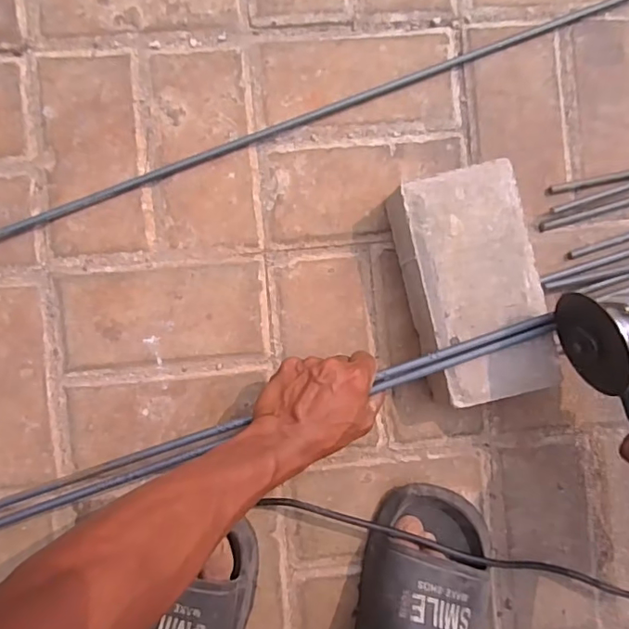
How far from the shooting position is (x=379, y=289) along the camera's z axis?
0.524 m

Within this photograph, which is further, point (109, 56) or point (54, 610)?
point (109, 56)

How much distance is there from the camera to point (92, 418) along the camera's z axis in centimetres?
48.5

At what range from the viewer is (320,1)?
0.528 m

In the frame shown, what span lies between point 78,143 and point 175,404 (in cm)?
26.9

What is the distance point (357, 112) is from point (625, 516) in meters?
0.487

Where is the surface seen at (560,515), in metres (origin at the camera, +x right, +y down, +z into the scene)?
(0.247, 0.203, 0.526)

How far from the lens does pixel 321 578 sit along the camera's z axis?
1.649 ft

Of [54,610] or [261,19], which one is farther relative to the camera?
[261,19]

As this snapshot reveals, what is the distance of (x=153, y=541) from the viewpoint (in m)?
0.266

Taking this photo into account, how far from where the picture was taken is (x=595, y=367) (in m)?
0.422

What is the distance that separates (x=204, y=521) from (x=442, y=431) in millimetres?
290

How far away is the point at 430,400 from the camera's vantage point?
0.516m

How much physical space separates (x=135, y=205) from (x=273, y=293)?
6.20 inches

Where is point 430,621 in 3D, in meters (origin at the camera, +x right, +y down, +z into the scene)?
(0.101, 0.267, 0.445)

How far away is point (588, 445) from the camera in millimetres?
529

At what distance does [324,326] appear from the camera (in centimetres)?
51.3

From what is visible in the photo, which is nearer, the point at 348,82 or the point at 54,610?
the point at 54,610

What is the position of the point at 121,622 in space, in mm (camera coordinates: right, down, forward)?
(-90, 144, 232)

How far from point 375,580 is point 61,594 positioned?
32.9cm

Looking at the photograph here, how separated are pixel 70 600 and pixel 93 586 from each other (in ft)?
0.033
